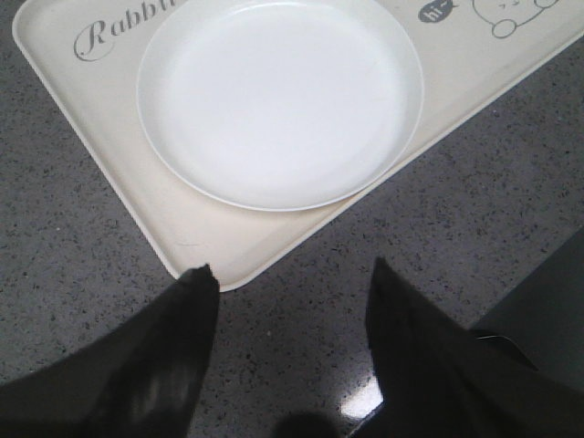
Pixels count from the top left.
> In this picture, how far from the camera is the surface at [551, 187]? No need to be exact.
0.29 m from the camera.
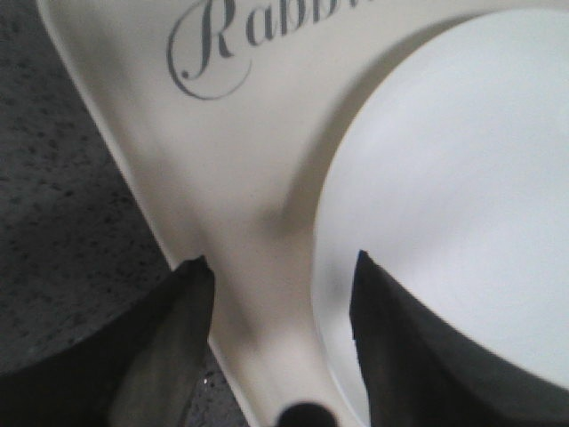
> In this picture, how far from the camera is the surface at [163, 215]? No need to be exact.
0.15 m from the camera.
